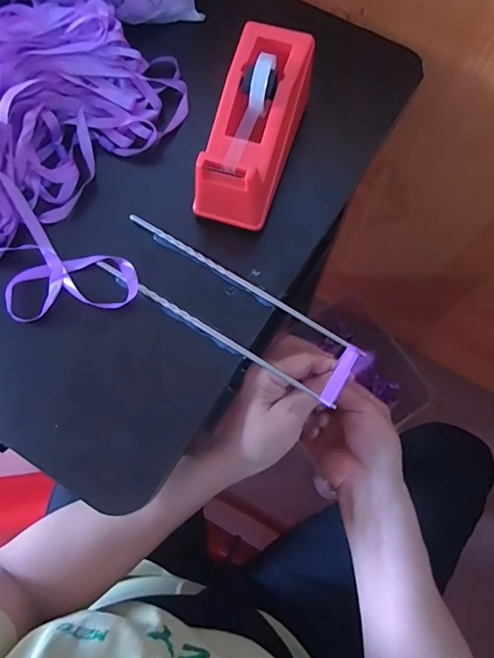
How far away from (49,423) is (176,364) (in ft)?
0.336

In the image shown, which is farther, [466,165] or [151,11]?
[466,165]

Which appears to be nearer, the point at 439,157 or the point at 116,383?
the point at 116,383

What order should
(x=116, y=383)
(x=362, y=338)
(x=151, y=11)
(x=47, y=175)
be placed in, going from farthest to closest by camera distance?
(x=362, y=338), (x=151, y=11), (x=47, y=175), (x=116, y=383)

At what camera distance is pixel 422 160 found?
583mm

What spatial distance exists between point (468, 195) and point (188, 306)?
0.444 m

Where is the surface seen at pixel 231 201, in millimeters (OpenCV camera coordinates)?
(-12, -98, 340)

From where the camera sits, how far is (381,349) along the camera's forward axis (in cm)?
106.6

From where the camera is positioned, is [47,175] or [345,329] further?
[345,329]

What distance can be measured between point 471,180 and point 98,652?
617 millimetres

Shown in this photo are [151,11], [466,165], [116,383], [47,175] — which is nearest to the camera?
[116,383]

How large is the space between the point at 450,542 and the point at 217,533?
0.302 metres

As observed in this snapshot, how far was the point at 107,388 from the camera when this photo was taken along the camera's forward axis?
338 millimetres

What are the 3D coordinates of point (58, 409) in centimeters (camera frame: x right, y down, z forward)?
(-14.1, 6.0, 33.3)

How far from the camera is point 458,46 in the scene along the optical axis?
438 millimetres

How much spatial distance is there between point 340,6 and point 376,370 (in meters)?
0.772

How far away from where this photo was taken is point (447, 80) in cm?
47.1

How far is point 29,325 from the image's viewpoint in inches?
13.94

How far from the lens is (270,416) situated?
342mm

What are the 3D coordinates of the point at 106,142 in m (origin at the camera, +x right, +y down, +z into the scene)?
(-0.127, -0.168, 0.401)

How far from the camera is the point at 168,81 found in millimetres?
417

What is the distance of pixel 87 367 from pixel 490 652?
1328mm

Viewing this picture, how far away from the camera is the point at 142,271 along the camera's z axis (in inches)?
14.34
